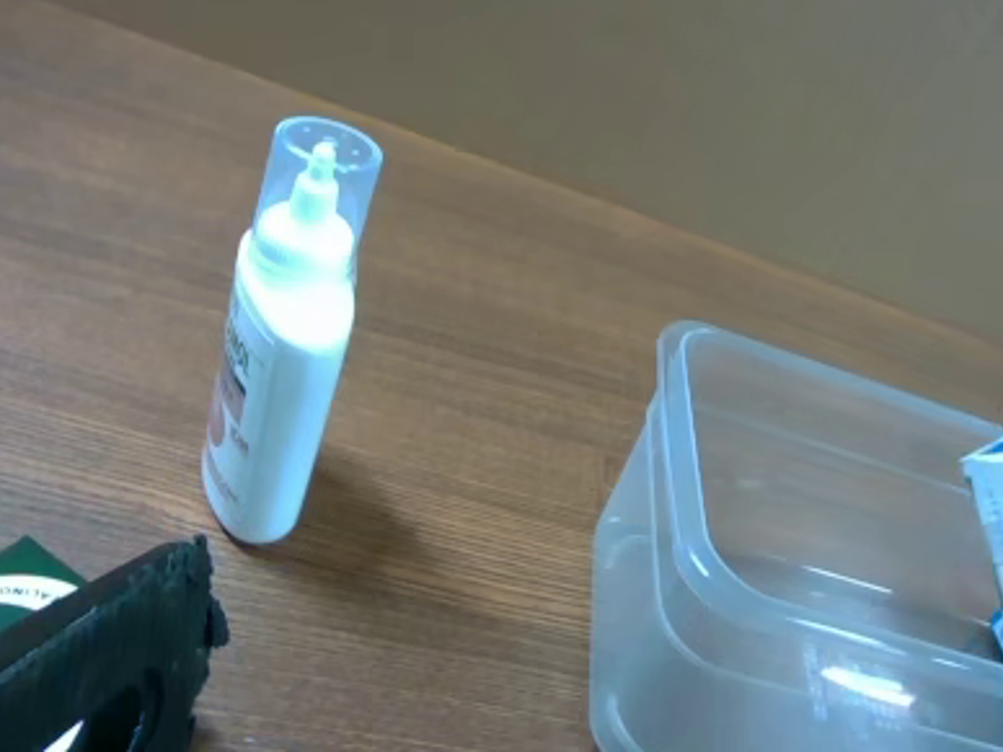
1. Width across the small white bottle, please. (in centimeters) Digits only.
3.5
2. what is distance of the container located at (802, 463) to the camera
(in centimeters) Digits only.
34.8
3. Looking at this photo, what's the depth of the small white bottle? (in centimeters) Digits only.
23.6
